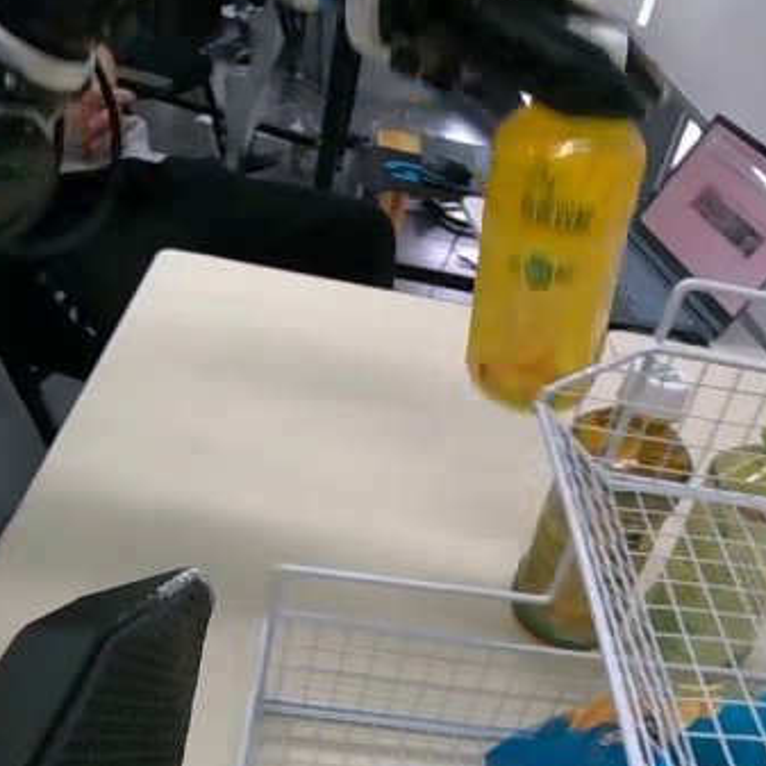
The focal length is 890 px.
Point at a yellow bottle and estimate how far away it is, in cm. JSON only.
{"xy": [564, 169], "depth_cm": 32.0}
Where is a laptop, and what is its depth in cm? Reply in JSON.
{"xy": [730, 214], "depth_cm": 117.7}
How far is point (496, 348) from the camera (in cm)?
37.5
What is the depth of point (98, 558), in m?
0.430
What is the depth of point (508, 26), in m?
0.308
